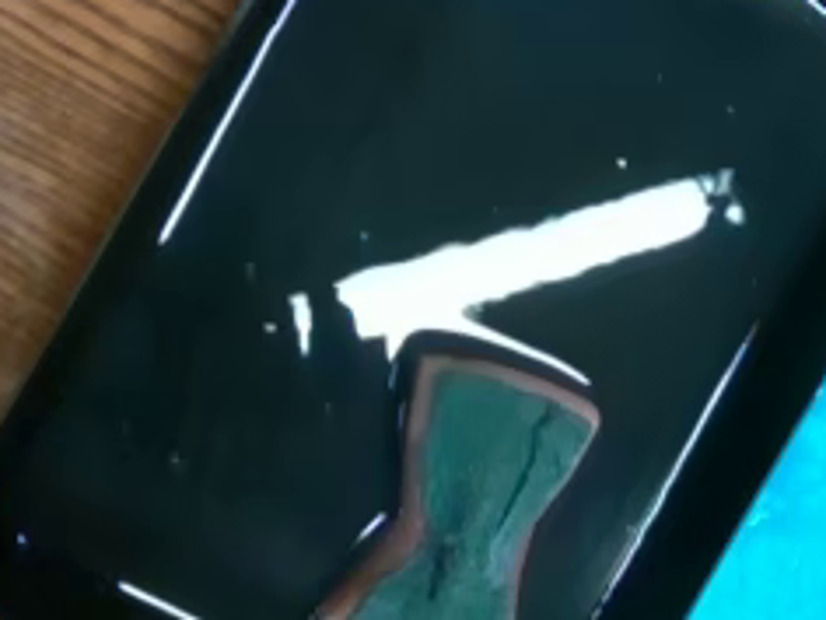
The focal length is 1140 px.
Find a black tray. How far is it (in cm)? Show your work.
Position in the image: (558, 152)
Opposite edges: (189, 109), (775, 452)
Apparent span = √((775 - 189)² + (452 - 109)²) = 679 px
Actual span ≈ 18.9 cm
Distance from the camera = focal length × actual span / apparent span = 1140 × 18.9 / 679 = 31.7 cm
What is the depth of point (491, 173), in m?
0.324
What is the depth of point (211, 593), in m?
0.323
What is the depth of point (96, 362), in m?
0.306
